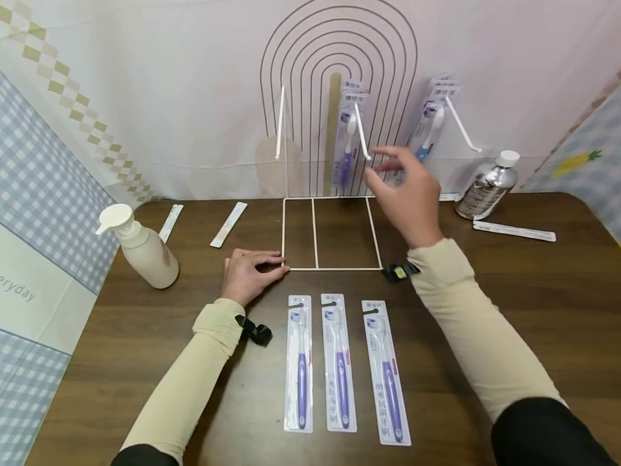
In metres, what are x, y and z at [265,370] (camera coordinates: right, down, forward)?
(-0.073, 0.245, 0.493)

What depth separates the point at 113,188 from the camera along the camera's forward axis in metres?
0.621

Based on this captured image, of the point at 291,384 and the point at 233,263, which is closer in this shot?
the point at 291,384

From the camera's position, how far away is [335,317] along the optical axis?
1.782 feet

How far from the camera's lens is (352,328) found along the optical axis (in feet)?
1.762

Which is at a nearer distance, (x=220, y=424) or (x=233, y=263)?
(x=220, y=424)

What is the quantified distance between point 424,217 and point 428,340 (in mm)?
246

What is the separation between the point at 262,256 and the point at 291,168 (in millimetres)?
222

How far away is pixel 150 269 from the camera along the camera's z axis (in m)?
0.516

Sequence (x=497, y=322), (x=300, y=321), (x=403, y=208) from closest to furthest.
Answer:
(x=497, y=322), (x=403, y=208), (x=300, y=321)

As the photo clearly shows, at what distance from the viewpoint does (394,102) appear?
53.9 cm

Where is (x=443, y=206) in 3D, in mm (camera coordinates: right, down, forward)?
(284, -63, 702)

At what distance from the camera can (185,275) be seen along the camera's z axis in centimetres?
60.3

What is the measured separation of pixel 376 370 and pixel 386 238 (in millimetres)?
282

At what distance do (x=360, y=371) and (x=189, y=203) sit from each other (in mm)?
541

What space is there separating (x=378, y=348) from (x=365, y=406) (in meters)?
0.095

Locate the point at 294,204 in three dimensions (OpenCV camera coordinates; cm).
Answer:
(-3.9, -7.4, 72.3)

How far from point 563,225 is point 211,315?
2.292 feet

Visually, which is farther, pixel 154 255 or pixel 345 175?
pixel 345 175

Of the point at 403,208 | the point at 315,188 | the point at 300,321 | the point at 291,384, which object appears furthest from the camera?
the point at 315,188

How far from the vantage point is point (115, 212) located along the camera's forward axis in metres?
0.431

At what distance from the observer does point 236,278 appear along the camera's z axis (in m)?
0.531

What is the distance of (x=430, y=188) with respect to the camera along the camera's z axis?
42.0 cm
